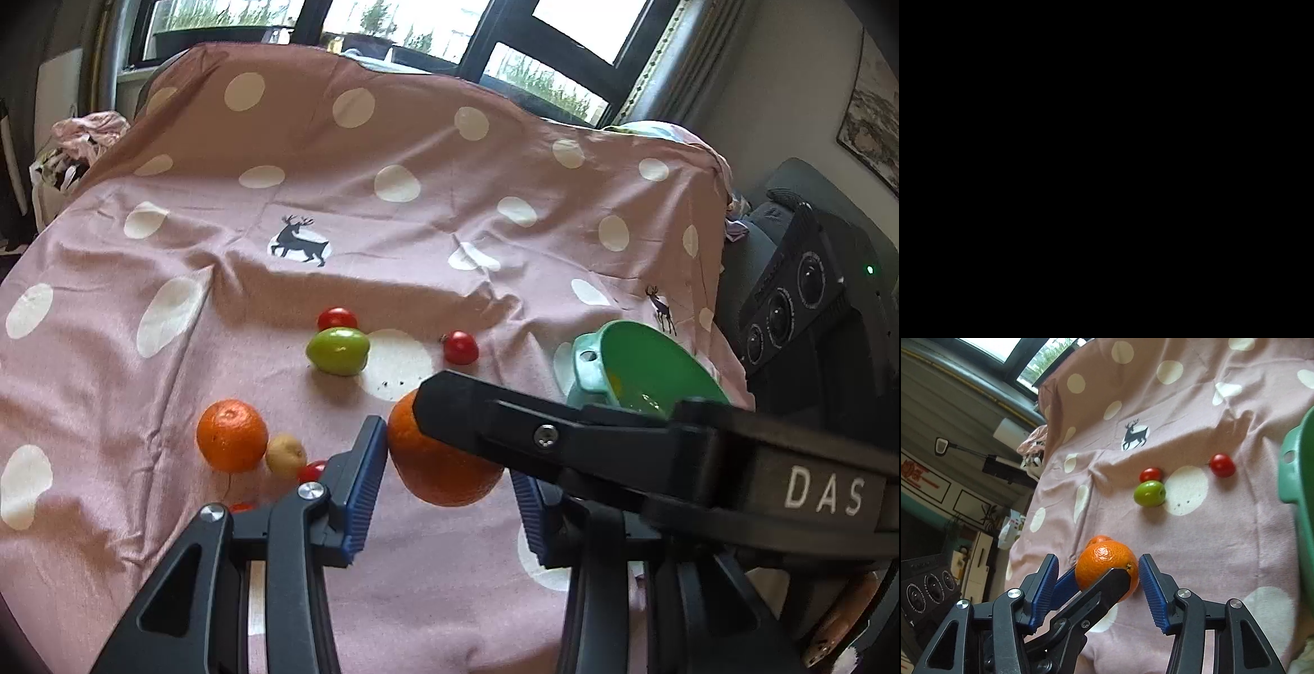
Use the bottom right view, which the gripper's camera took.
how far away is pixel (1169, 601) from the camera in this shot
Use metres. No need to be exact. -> 0.07 m
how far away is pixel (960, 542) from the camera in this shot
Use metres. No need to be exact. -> 1.67 m
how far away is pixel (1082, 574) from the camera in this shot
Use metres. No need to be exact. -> 0.12 m
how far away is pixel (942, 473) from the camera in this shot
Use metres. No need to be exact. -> 1.65 m
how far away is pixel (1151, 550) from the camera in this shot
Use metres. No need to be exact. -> 0.22 m
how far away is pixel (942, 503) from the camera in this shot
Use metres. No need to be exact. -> 1.62 m
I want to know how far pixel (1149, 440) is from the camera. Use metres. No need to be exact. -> 0.31 m
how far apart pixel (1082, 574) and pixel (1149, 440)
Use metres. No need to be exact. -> 0.26 m
